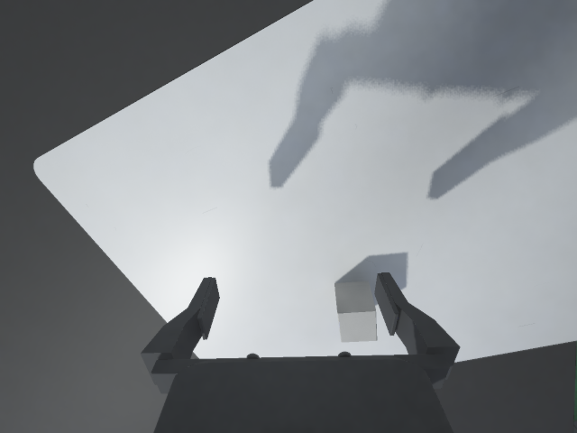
Along the camera's viewing axis, the block located at x=355, y=311 is 18 centimetres out.
Along the camera's viewing axis, the spot at pixel x=463, y=339 is 23 centimetres out.
Along the camera's viewing axis, the spot at pixel x=439, y=203 is 17 centimetres out.
Along the camera's viewing axis, the spot at pixel x=330, y=126 is 16 centimetres out.
Along the camera's viewing axis, the spot at pixel x=84, y=77 is 15 centimetres out.
Along the camera's viewing axis, the spot at pixel x=237, y=118 is 16 centimetres out.
Measured from the camera, the spot at pixel x=557, y=115 is 14 centimetres away.
The camera's distance to the spot at pixel x=254, y=121 comes out to 16 centimetres.
